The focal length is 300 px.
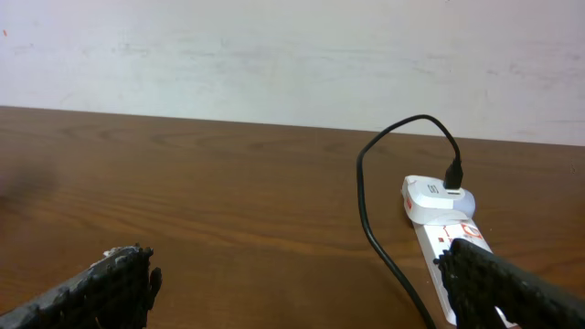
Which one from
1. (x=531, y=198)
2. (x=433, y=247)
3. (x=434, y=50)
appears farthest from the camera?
(x=434, y=50)

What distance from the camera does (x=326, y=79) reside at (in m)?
0.579

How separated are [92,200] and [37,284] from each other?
138 millimetres

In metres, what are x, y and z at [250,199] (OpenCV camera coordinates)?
(-0.054, 0.051, 0.411)

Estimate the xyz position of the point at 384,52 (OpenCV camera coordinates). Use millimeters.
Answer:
(173, -202, 541)

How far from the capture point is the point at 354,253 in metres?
0.326

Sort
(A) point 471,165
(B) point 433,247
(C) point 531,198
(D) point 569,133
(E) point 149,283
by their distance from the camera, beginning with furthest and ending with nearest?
(D) point 569,133, (A) point 471,165, (C) point 531,198, (B) point 433,247, (E) point 149,283

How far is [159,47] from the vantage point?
592mm

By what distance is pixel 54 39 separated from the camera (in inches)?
24.21

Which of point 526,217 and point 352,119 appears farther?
point 352,119

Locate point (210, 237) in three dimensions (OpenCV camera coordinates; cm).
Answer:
(-9.3, 8.7, 34.9)

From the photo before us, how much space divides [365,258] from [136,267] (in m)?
0.275

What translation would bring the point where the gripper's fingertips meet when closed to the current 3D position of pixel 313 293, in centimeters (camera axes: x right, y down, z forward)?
(2.2, 9.0, 18.8)

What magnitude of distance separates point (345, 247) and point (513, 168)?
35.0cm

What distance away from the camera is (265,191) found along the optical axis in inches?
16.84

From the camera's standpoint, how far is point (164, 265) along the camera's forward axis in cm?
31.2

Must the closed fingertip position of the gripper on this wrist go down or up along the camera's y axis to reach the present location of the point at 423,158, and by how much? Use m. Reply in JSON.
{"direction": "up", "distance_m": 0.042}

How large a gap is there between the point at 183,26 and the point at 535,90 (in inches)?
26.26

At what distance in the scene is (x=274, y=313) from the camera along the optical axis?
0.872 ft

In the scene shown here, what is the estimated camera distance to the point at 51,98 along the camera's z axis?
2.256ft

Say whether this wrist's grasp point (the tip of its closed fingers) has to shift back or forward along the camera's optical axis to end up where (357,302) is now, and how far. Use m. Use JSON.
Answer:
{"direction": "forward", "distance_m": 0.181}

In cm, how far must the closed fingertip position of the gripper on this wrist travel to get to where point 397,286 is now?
23.9

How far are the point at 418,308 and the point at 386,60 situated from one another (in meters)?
0.430

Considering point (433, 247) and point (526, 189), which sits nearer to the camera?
point (433, 247)

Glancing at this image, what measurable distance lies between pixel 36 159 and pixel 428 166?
2.188 ft

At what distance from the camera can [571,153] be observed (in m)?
0.532

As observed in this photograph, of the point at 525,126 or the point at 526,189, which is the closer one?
the point at 526,189
